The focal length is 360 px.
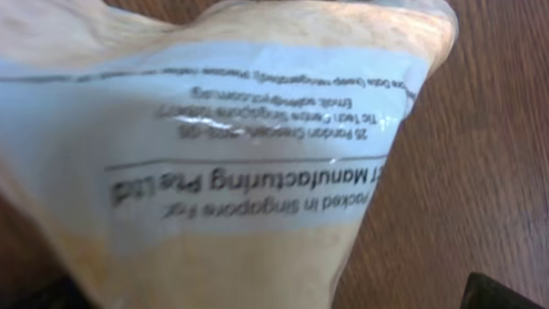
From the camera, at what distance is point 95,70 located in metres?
0.049

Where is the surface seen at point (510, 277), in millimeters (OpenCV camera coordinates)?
(99, 52, 148)

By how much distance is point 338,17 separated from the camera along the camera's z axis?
7.4cm

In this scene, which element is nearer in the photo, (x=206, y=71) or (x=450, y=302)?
(x=206, y=71)

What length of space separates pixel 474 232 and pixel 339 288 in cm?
5.8

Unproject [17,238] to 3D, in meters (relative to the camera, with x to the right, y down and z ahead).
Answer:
(-0.092, 0.030, 0.129)

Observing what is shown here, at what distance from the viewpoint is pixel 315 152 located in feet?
0.181

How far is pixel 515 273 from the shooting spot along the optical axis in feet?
0.484

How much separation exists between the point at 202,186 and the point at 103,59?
0.079 ft

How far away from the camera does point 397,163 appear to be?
0.426 ft

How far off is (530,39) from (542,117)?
0.096ft

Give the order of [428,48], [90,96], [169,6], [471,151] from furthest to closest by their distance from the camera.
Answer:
[471,151] > [169,6] > [428,48] > [90,96]

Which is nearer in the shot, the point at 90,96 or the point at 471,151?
the point at 90,96

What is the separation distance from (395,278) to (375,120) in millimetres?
106

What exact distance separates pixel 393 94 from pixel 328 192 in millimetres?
23

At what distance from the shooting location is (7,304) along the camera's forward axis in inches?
5.36

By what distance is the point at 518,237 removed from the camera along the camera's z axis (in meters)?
0.143

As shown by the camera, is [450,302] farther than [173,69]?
Yes

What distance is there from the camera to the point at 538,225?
14.1 centimetres

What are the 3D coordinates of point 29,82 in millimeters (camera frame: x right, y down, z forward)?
(-31, -9, 46)

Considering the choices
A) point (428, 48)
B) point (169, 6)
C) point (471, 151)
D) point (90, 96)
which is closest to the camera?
point (90, 96)

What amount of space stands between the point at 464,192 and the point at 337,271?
9.4 cm

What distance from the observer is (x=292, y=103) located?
56mm
